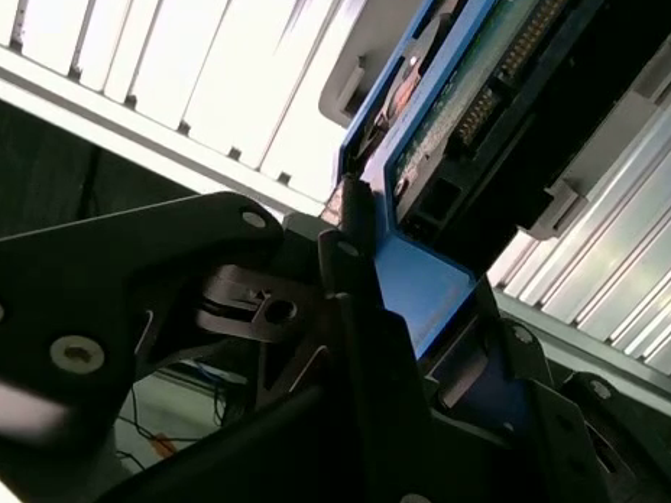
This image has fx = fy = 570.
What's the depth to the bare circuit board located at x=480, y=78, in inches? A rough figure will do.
5
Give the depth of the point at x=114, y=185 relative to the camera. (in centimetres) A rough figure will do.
132
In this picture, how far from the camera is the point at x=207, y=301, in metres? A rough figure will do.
0.11
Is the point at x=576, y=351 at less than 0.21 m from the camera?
No.
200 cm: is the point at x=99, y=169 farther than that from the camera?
No.
